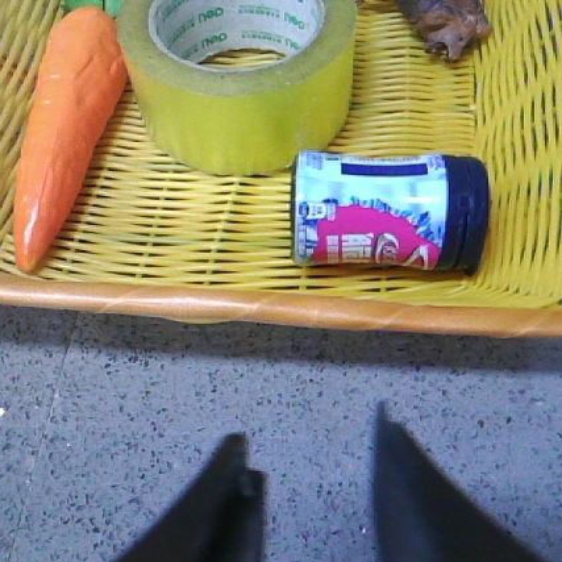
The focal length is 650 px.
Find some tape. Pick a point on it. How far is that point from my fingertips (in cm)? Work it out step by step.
Where the fingertips would meet: pixel (319, 478), depth: about 11.7 cm
Tape: pixel (238, 80), depth: about 27.9 cm
Ahead = object depth - fingertip depth = 27.9 - 11.7 = 16.2 cm
Right of the fingertips: about -3.0 cm
Down from the fingertips: about -12.6 cm
Straight-line distance = sqrt(ahead^2 + right^2 + down^2) = sqrt(16.2^2 + (-3.0)^2 + (-12.6)^2) = 20.7 cm
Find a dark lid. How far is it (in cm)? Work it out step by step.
Pixel: (466, 213)
Edges: (462, 270), (468, 157)
Size in pixels = sqrt((468 - 462)^2 + (270 - 157)^2) = 113 px
Real size: about 4.5 cm
Distance = focal length * real size / size in pixels = 650 * 4.5 / 113 = 25.9 cm
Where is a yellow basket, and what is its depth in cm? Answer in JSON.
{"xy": [281, 309], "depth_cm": 21.5}
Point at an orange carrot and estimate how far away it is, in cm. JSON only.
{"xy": [62, 125], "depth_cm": 29.7}
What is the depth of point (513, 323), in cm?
21.9
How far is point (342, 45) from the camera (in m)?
0.29
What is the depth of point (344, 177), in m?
0.26
